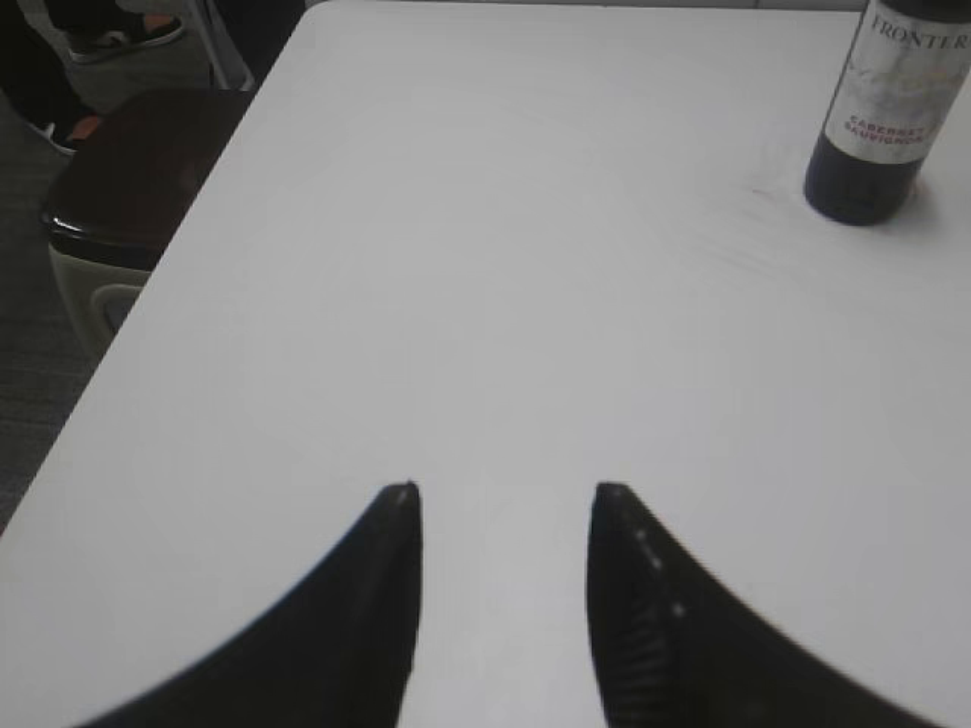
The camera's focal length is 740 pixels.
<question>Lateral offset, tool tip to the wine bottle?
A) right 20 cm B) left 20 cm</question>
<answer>A</answer>
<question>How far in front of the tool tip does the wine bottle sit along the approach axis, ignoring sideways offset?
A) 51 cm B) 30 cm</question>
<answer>B</answer>
